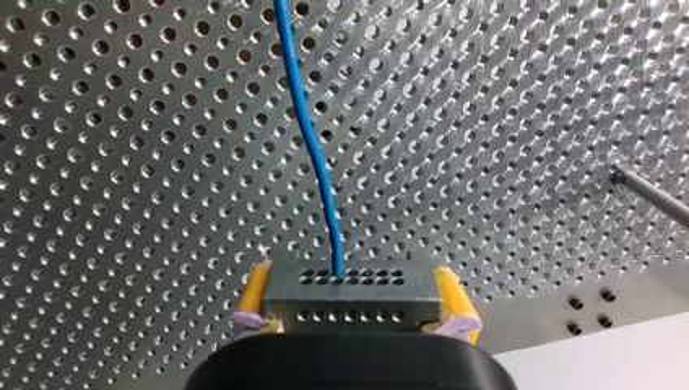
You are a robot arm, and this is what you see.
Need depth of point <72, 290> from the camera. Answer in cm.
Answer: 35.4 centimetres
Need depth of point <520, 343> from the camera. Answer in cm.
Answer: 43.8 centimetres
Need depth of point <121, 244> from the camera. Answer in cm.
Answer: 34.1 centimetres
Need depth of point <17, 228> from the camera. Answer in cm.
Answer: 32.9 centimetres
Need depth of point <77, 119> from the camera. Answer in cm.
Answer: 29.9 centimetres
